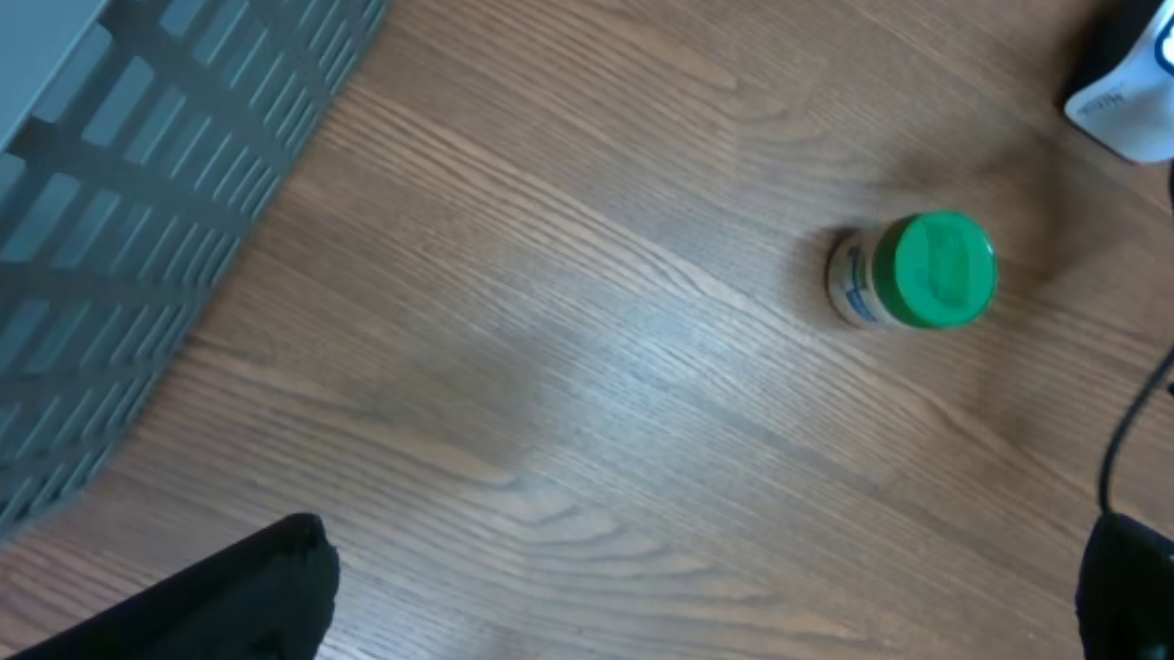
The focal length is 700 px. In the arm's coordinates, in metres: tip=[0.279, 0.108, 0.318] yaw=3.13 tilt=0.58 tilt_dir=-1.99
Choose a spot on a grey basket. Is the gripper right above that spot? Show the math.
Grey basket: at (180, 29)
Where the gripper would land: (530, 402)
Error right in the picture ≈ -0.109 m
Error up in the picture ≈ 0.117 m
Picture right, in the arm's axes = (cos(yaw), sin(yaw)) = (cos(3.13), sin(3.13)) = (-1.000, 0.012)
Picture up, in the arm's axes = (-sin(yaw), cos(yaw)) = (-0.012, -1.000)
Move = error right × picture right + error up × picture up = -0.109 × (-1.000, 0.012) + 0.117 × (-0.012, -1.000) = (0.108, -0.118) m
Target = tip + move = (0.279, 0.108) + (0.108, -0.118) = (0.387, -0.010) m
Length of the move = √(0.108² + (-0.118)²) = 0.160 m
Lined up (within 0.02 m)? 0.160 ≥ 0.02, so no
